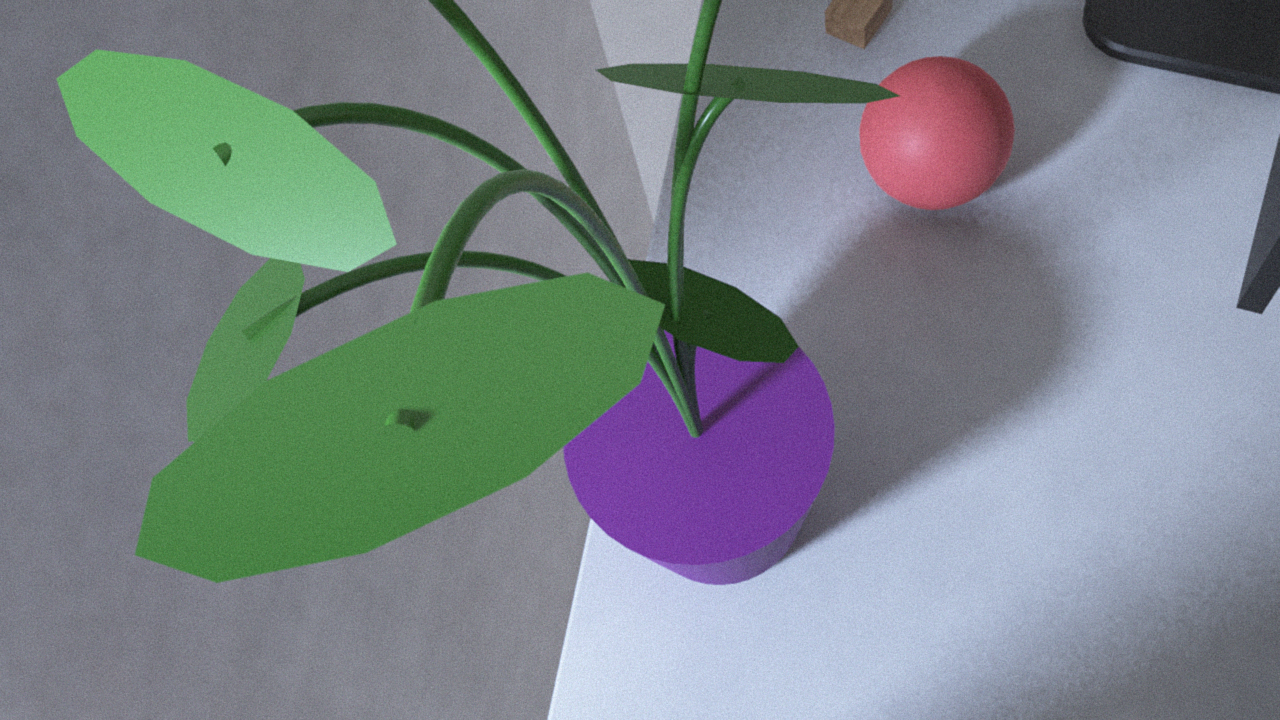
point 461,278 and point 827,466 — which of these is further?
point 461,278

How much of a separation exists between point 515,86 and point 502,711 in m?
0.957

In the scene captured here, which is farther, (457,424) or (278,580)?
(278,580)

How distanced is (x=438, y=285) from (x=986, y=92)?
1.371 feet

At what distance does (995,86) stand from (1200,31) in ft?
0.403

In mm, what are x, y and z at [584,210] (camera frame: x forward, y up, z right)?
(271, 31, -12)

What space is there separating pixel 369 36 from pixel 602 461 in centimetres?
37.7

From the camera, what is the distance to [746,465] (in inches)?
18.28

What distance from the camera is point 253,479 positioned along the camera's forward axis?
168 mm

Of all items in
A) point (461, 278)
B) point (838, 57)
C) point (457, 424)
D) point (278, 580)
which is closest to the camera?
point (457, 424)

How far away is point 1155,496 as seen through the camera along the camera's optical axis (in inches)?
20.74

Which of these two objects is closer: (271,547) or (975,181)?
(271,547)

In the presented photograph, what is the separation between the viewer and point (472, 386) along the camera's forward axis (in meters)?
0.168

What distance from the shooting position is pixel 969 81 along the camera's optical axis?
0.544 meters

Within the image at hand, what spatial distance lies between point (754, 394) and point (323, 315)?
33.7 cm

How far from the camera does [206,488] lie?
16.7 centimetres

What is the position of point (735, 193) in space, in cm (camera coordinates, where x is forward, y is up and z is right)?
(61.4, 7.9, 4.5)

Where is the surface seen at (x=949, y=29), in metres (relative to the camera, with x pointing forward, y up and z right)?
(0.633, 0.162, 0.151)

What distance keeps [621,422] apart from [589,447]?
1.5 centimetres

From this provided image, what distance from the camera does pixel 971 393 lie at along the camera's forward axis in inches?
21.90

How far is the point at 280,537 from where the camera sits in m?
0.170

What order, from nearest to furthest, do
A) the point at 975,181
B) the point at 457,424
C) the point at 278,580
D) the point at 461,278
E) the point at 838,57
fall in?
the point at 457,424 < the point at 975,181 < the point at 838,57 < the point at 278,580 < the point at 461,278

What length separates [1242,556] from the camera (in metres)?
0.512
